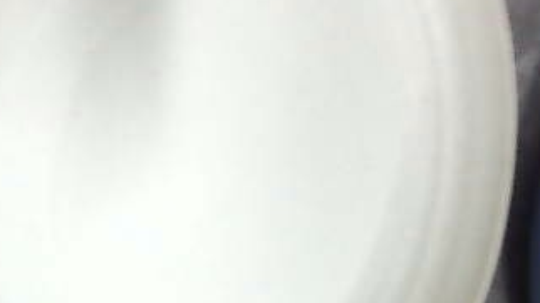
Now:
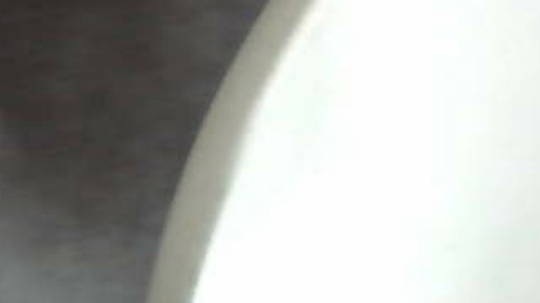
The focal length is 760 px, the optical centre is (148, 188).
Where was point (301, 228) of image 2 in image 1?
out of view
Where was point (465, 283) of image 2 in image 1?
out of view
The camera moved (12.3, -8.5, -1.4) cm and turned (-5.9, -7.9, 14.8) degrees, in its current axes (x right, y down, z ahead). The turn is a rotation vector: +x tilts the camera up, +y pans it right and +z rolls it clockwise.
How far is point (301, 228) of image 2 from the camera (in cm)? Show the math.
In image 1: out of view, so can't triangulate
Depth by eye ≈ 15.4 cm
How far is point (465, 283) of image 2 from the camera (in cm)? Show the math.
In image 1: out of view, so can't triangulate
Depth by eye ≈ 19.2 cm
